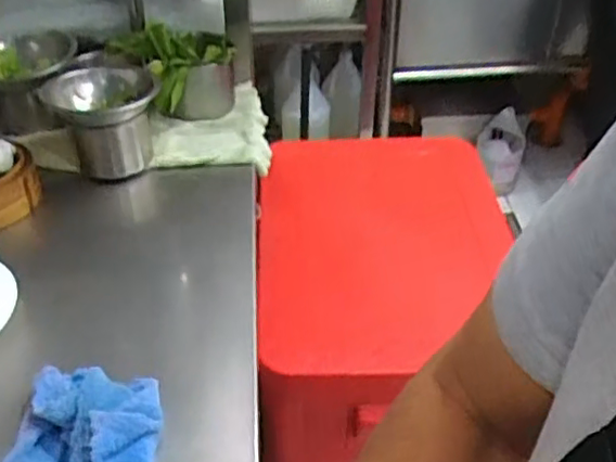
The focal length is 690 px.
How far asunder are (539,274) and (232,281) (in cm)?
68.1

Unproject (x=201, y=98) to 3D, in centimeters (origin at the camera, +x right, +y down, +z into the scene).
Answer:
(-16.6, -20.6, 105.7)

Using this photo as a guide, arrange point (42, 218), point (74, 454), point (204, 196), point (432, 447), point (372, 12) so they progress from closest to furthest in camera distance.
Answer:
point (432, 447) → point (74, 454) → point (42, 218) → point (204, 196) → point (372, 12)

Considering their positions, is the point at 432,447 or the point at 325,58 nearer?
the point at 432,447

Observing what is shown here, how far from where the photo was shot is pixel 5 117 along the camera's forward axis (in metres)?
1.058

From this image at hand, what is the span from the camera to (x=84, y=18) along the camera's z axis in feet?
3.662

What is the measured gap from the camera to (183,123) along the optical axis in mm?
1052

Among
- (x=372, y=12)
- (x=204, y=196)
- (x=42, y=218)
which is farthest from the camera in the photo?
(x=372, y=12)

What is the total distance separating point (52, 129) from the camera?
105.4 centimetres

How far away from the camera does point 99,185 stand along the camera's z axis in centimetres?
96.1

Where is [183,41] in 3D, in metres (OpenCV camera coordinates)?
(-0.208, -0.318, 1.140)

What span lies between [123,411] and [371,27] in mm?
1744

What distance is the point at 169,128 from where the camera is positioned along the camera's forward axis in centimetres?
104.7

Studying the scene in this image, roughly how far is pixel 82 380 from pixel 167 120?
0.508m

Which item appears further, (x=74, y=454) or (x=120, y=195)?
(x=120, y=195)

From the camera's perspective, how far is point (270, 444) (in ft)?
4.692

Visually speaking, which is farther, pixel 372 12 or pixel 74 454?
pixel 372 12

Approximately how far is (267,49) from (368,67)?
0.435 meters

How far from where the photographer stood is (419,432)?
1.173 ft

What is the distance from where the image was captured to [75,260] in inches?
35.66

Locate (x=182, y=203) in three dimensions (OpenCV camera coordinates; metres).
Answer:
(-0.188, -0.042, 1.020)

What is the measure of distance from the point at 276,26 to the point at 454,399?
201.2 centimetres

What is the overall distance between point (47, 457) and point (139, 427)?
0.094 m
